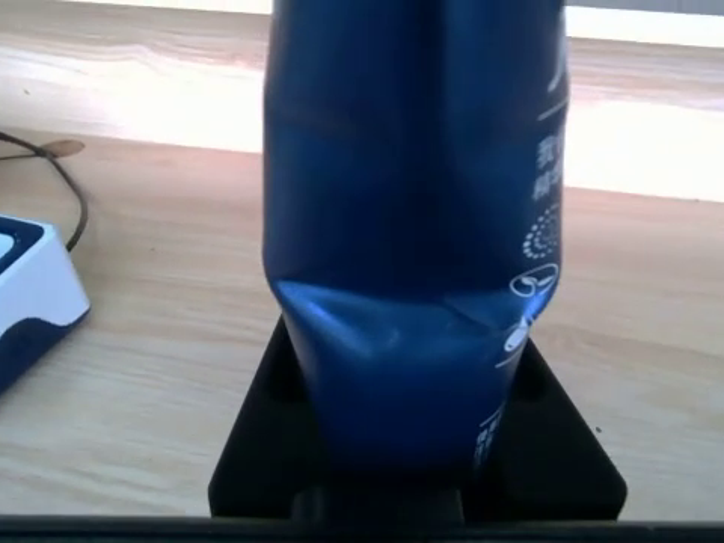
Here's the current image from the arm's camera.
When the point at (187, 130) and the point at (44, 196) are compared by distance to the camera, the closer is the point at (44, 196).
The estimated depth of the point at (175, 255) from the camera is 38.1 centimetres.
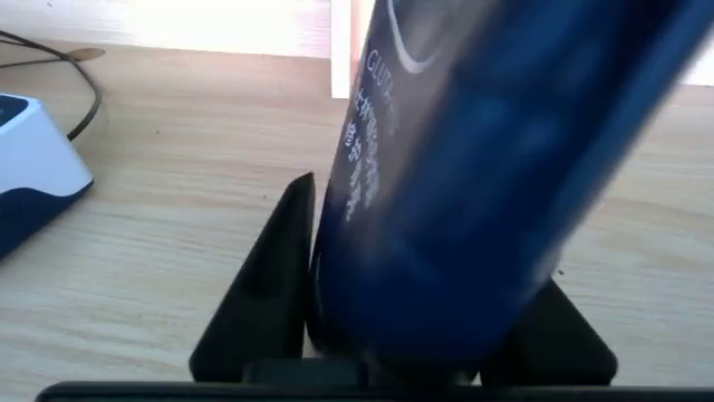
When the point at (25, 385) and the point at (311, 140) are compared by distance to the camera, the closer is the point at (25, 385).
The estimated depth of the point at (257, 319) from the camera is 7.2 centimetres.
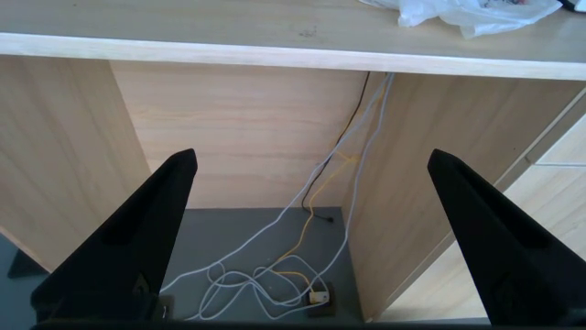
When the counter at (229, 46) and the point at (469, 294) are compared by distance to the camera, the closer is the counter at (229, 46).
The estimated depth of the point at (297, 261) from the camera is 114.2 centimetres.
